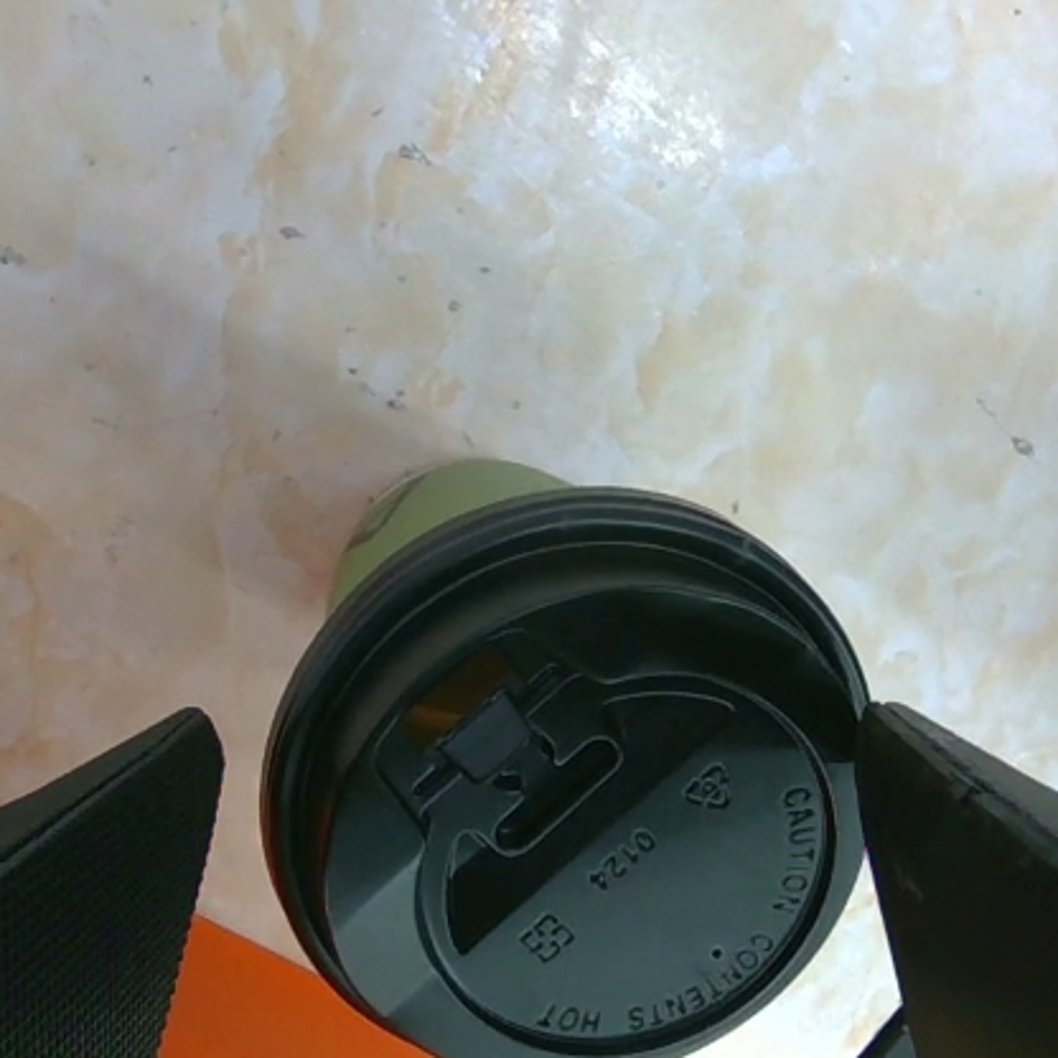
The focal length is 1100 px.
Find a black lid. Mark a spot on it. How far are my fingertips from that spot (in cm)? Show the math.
Where the fingertips would meet: pixel (536, 733), depth: about 14.9 cm
Black lid: pixel (568, 843), depth: about 14.0 cm
Forward = object depth - fingertip depth = 14.0 - 14.9 = -0.9 cm
Right of the fingertips: about 0.4 cm
Down from the fingertips: about 1.3 cm
Total distance = sqrt(forward^2 + right^2 + down^2) = sqrt((-0.9)^2 + 0.4^2 + 1.3^2) = 1.6 cm
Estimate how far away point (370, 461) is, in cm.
24.8
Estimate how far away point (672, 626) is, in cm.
13.7
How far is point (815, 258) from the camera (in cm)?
25.0
